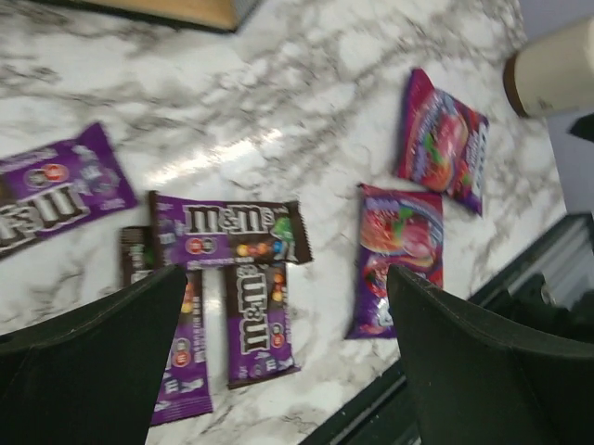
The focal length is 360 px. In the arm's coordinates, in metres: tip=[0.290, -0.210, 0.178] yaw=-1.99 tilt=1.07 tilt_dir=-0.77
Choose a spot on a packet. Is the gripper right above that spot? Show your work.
Packet: pixel (444, 132)
Spot straight below the gripper: (190, 268)
Error right in the picture ≈ 0.285 m
Error up in the picture ≈ 0.152 m
Picture right, in the arm's axes = (cos(yaw), sin(yaw)) = (cos(-1.99), sin(-1.99)) = (-0.407, -0.913)
Picture up, in the arm's axes = (-sin(yaw), cos(yaw)) = (0.913, -0.407)
Move = error right · picture right + error up · picture up = 0.285 · (-0.407, -0.913) + 0.152 · (0.913, -0.407) = (0.023, -0.322) m
Goal = tip + move = (0.290, -0.210) + (0.023, -0.322) = (0.313, -0.532) m
Length of the move = √(0.023² + (-0.322)²) = 0.323 m
Lined up (within 0.02 m)? 0.323 ≥ 0.02, so no
